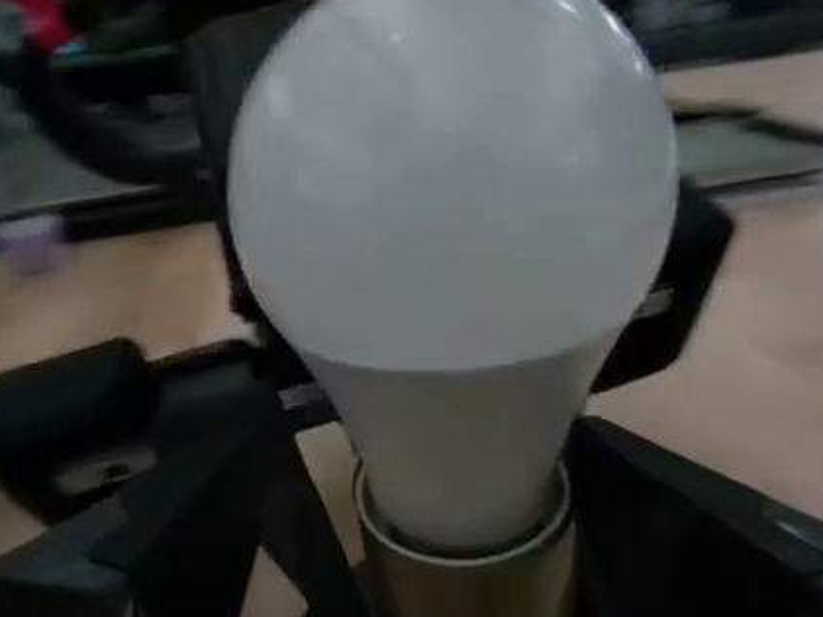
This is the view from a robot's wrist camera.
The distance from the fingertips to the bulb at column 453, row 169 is 57 mm.
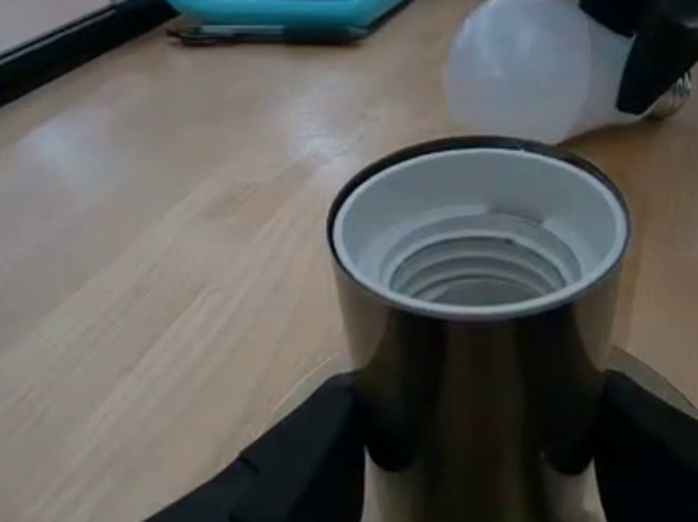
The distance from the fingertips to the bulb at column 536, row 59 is 163 mm.
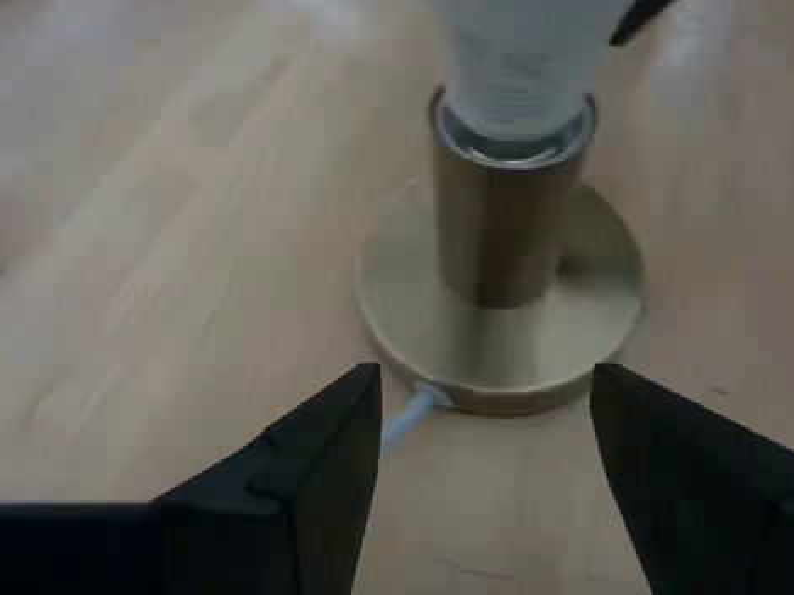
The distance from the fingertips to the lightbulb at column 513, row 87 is 66 mm.
